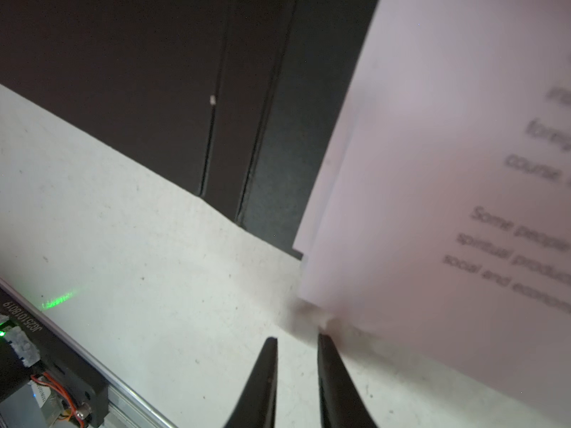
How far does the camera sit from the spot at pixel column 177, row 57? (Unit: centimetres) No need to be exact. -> 8
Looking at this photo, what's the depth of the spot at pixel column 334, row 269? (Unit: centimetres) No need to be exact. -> 9
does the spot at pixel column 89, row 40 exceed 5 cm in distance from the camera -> Yes.
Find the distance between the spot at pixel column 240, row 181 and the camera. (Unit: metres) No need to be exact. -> 0.09
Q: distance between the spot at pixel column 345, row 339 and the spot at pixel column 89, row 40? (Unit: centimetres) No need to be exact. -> 15
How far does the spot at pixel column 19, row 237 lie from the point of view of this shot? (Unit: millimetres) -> 191
